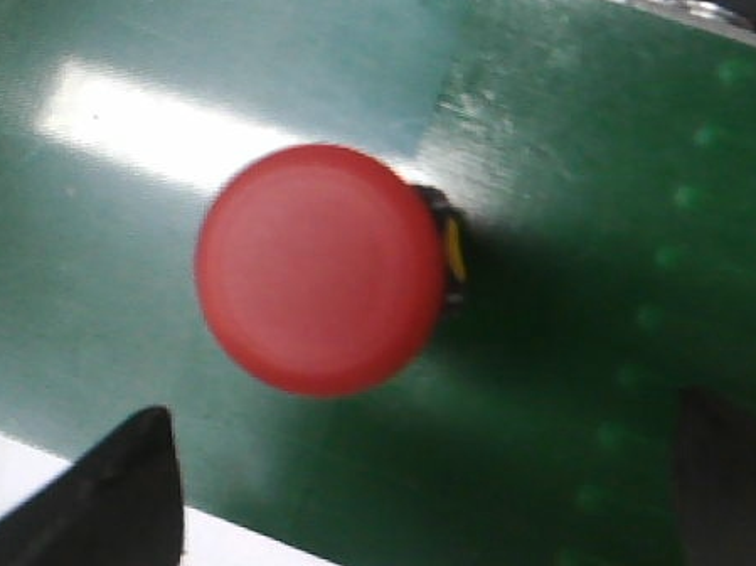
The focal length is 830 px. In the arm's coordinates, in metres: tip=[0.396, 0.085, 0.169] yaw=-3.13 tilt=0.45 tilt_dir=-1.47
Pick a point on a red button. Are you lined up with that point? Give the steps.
Red button: at (319, 260)
Going straight down, the gripper lands at: (450, 403)
Gap right in the picture ≈ -0.015 m
Gap up in the picture ≈ 0.028 m
Picture right, in the arm's axes = (cos(yaw), sin(yaw)) = (cos(-3.13), sin(-3.13)) = (-1.000, -0.012)
Picture up, in the arm's axes = (-sin(yaw), cos(yaw)) = (0.012, -1.000)
Move = gap right × picture right + gap up × picture up = -0.015 × (-1.000, -0.012) + 0.028 × (0.012, -1.000) = (0.015, -0.028) m
New position = tip + move = (0.396, 0.085) + (0.015, -0.028) = (0.411, 0.057) m
Distance to move = √(0.015² + (-0.028)²) = 0.032 m
Lined up (within 0.02 m)? 0.032 ≥ 0.02, so no
